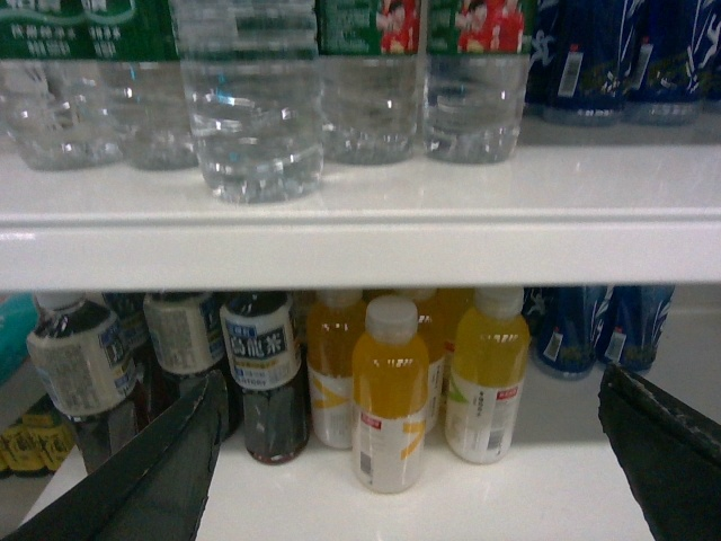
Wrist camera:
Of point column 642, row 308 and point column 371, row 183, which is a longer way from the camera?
point column 642, row 308
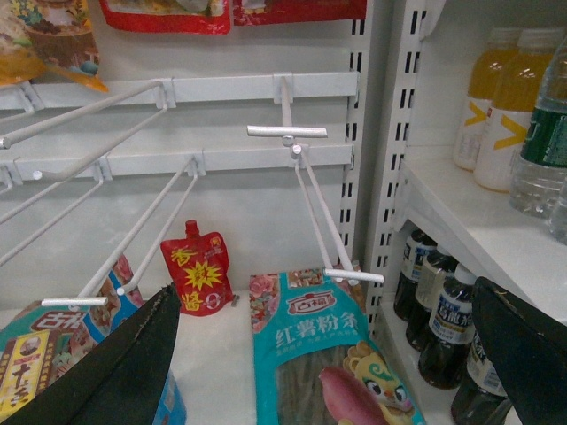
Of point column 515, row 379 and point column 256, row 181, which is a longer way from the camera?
point column 256, row 181
